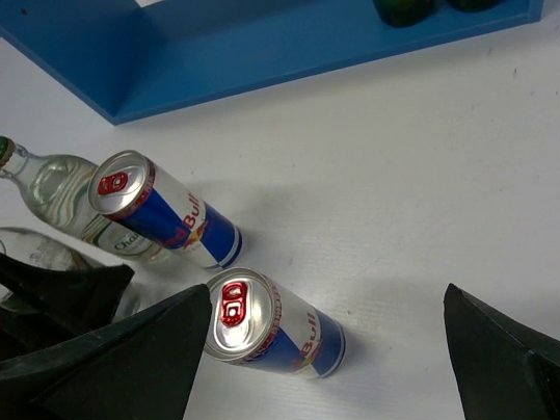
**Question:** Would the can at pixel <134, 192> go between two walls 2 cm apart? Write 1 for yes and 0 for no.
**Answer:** 0

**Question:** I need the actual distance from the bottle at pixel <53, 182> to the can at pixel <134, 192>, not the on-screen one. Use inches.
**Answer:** 3.4 in.

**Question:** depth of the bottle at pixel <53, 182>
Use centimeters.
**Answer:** 30.8 cm.

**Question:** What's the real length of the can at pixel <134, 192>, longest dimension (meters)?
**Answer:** 0.136 m.

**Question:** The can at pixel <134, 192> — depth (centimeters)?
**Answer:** 27.6 cm.

